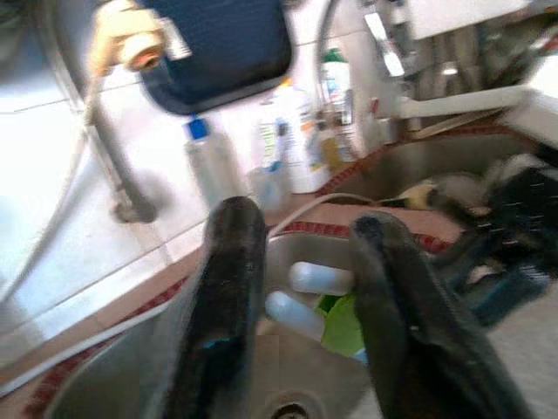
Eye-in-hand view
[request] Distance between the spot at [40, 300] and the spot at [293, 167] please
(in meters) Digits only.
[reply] 0.455
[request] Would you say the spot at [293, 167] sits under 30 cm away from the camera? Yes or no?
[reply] no
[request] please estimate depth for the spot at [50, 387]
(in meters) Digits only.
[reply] 0.376
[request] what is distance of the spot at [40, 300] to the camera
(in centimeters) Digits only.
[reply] 44.6
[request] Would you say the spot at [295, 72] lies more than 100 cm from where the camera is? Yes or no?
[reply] no
